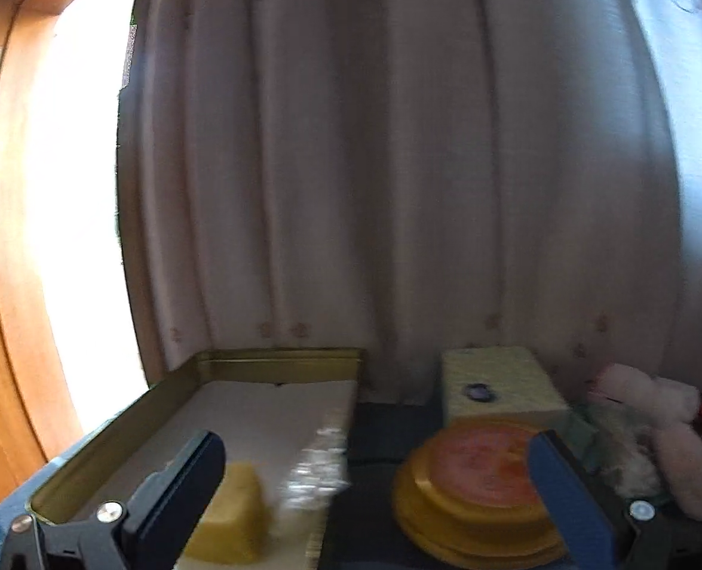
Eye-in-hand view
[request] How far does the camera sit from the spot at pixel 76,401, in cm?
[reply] about 89.5 cm
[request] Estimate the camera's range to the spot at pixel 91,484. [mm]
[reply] about 190 mm
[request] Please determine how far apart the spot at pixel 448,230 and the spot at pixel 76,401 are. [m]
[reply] about 1.210 m
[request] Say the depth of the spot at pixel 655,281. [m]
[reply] about 0.258 m
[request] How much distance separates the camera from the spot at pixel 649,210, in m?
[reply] about 0.243 m
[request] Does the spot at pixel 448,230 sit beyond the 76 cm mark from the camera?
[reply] no
